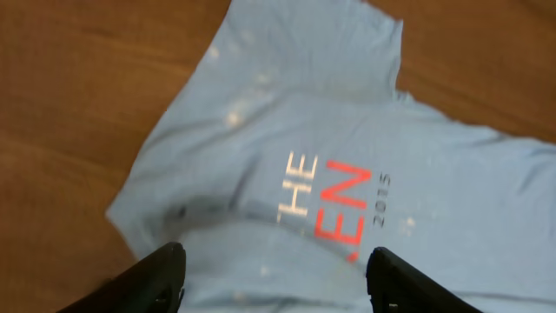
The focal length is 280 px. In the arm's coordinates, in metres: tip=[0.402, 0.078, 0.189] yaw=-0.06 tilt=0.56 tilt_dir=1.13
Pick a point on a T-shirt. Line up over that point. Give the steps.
T-shirt: pixel (300, 169)
Spot straight below the gripper: (232, 201)
Error right in the picture ≈ 0.071 m
Error up in the picture ≈ 0.032 m
Picture right, in the arm's axes = (cos(yaw), sin(yaw)) = (cos(-0.06), sin(-0.06)) = (0.998, -0.060)
Picture up, in the arm's axes = (-sin(yaw), cos(yaw)) = (0.060, 0.998)
Move = error right × picture right + error up × picture up = 0.071 × (0.998, -0.060) + 0.032 × (0.060, 0.998) = (0.073, 0.028) m
Target = tip + move = (0.402, 0.078) + (0.073, 0.028) = (0.475, 0.106) m
Distance to move = √(0.073² + 0.028²) = 0.078 m
Lined up to begin with (within 0.02 m)? 0.078 ≥ 0.02, so no
